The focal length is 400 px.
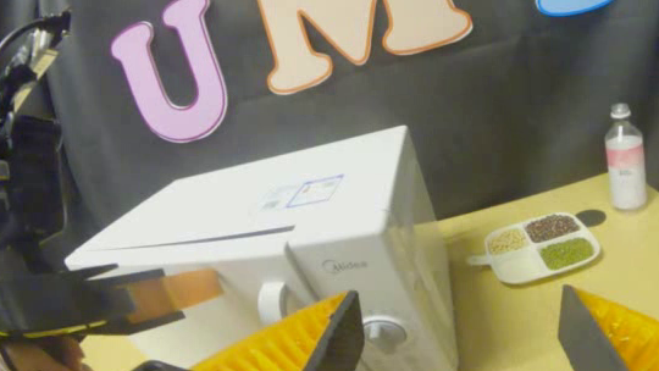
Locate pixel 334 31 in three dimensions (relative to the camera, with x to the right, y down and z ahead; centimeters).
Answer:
(-0.2, -27.5, 58.6)

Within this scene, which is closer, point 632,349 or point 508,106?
point 632,349

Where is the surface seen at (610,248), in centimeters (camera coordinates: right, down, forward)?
(37.9, 11.6, 43.9)

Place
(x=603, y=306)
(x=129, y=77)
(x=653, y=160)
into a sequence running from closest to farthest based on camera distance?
(x=603, y=306), (x=653, y=160), (x=129, y=77)

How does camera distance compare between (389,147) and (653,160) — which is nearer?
(389,147)

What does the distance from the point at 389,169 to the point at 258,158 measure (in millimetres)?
420

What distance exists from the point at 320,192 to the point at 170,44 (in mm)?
542

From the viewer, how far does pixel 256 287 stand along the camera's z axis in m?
0.328

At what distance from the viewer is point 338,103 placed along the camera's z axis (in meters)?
0.647

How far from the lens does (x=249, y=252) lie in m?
0.318

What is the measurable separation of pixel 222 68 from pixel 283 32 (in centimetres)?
14.6

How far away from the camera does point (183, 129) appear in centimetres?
76.7

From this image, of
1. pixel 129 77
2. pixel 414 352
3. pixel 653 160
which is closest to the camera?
pixel 414 352

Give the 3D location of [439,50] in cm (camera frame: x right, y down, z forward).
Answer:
(16.7, -24.1, 56.6)

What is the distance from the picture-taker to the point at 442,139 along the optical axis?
25.11 inches

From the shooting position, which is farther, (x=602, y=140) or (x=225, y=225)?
(x=602, y=140)

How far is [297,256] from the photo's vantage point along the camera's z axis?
1.007ft

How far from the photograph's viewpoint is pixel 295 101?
667mm

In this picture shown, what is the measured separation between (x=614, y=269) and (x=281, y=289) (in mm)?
412

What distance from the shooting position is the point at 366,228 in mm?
282

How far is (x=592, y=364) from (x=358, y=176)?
1.006ft

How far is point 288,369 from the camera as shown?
0.341ft

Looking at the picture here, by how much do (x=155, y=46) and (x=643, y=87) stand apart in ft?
3.102
